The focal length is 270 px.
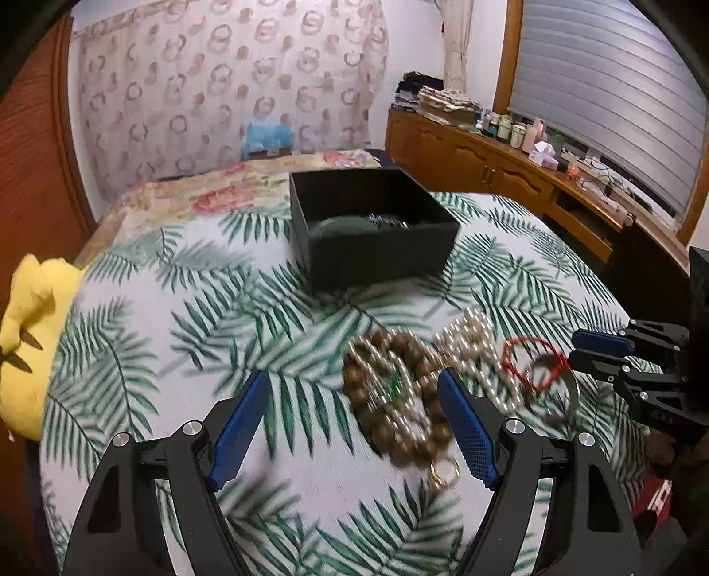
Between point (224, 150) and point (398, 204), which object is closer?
point (398, 204)

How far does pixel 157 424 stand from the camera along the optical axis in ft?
0.43

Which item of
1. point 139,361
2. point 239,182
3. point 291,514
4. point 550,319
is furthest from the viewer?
point 239,182

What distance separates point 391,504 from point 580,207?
1.43m

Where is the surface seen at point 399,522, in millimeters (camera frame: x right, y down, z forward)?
(25, 122, 113)

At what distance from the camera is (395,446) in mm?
137

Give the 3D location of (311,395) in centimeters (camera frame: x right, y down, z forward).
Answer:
(-2.7, 5.9, 16.3)

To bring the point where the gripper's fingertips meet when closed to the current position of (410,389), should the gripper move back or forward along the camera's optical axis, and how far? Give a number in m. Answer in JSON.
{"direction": "forward", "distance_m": 0.032}

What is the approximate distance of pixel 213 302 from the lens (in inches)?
8.11

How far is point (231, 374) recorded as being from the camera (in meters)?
0.17

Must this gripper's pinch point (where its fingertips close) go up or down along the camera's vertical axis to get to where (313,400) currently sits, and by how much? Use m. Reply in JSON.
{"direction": "down", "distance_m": 0.027}

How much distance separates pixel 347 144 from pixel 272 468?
7.378ft

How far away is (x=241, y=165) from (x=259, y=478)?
140.3 cm

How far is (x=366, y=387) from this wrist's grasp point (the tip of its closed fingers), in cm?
3.5

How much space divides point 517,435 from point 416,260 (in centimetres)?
17.8

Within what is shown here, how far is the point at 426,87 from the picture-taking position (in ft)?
4.55

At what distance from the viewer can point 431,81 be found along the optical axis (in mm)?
1511

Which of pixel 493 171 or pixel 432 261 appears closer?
pixel 432 261

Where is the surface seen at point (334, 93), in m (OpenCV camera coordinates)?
(-0.150, -1.553, 1.597)

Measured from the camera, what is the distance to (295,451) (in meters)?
0.14

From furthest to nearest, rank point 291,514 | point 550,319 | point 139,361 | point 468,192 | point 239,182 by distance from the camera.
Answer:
point 468,192
point 239,182
point 550,319
point 139,361
point 291,514

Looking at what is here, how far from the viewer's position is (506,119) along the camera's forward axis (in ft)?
4.21

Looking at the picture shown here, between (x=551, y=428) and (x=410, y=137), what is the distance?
2105 mm

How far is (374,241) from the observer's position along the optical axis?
7.72 inches

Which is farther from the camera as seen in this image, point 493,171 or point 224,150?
point 224,150

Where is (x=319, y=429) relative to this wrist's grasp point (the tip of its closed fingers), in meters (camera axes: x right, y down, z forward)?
(-0.021, 0.041, 0.018)

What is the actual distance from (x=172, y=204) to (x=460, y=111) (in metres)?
1.72
